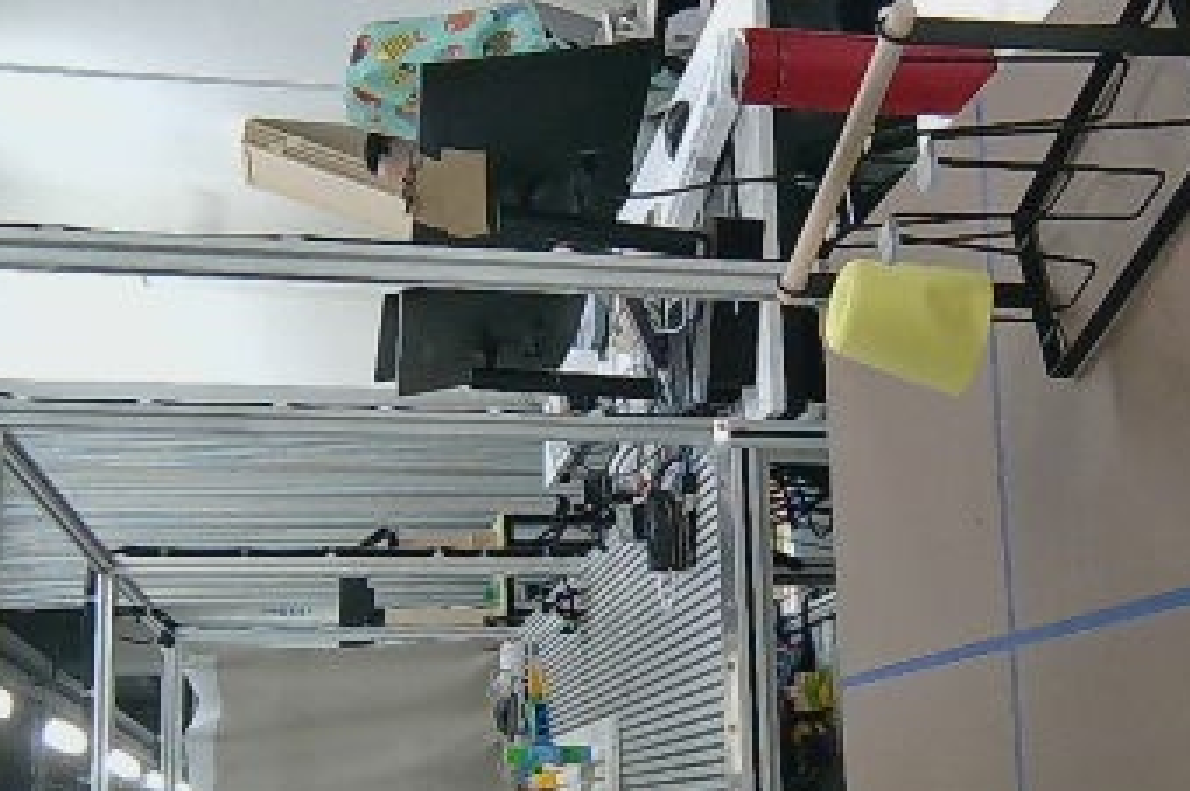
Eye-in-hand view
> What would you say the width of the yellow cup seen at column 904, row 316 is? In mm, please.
64 millimeters
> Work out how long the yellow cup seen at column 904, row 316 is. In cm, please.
9.5 centimeters
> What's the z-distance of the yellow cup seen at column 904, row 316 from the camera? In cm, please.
95.2 centimeters
